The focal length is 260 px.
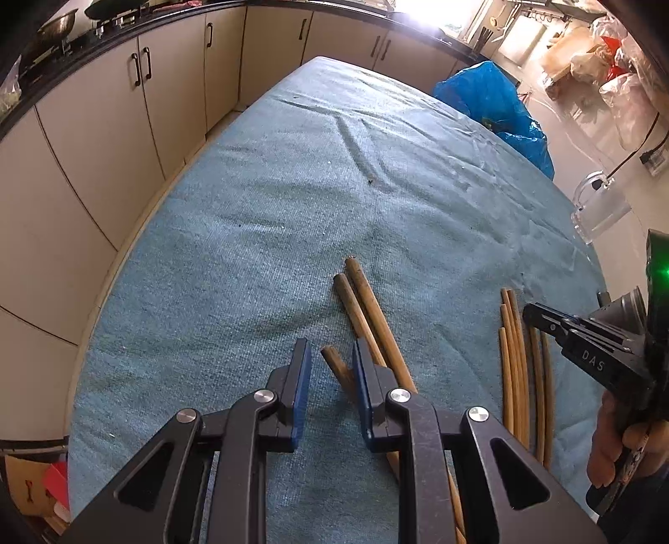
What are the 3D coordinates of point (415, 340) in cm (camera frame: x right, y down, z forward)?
(5.0, 3.7, 14.7)

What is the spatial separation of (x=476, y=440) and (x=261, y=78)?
1.642 m

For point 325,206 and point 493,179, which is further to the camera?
point 493,179

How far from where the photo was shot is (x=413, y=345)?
14.5 centimetres

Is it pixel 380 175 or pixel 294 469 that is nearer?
pixel 294 469

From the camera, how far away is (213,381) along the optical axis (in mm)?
108

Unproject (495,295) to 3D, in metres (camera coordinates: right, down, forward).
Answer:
(0.136, 0.013, 0.183)

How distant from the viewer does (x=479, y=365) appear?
152 millimetres

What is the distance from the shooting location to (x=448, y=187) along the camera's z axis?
226 millimetres

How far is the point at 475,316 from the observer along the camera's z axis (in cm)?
16.7

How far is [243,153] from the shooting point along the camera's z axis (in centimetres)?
17.4

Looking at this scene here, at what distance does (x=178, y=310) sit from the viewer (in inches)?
4.57

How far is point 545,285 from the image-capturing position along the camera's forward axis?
0.216 m

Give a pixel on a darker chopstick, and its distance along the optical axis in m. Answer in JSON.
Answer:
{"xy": [335, 364], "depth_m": 0.126}

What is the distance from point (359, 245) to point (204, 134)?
1.366 m

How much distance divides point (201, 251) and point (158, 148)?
102.2cm

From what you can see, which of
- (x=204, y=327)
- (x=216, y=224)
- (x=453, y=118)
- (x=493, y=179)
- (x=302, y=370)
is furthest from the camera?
(x=453, y=118)

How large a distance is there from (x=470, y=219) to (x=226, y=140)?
0.751 ft
